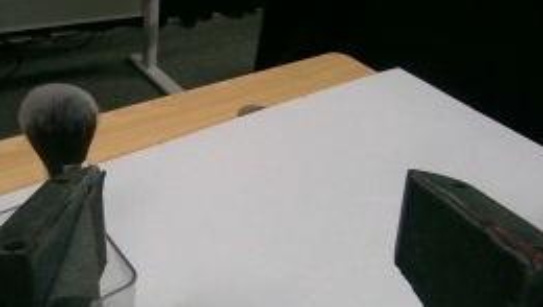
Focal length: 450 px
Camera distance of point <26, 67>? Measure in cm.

Looks like 179cm.

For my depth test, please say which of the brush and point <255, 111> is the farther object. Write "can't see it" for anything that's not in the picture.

That's point <255, 111>.

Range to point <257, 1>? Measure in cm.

The camera is 269cm from point <257, 1>.

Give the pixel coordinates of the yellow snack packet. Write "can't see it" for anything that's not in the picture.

can't see it

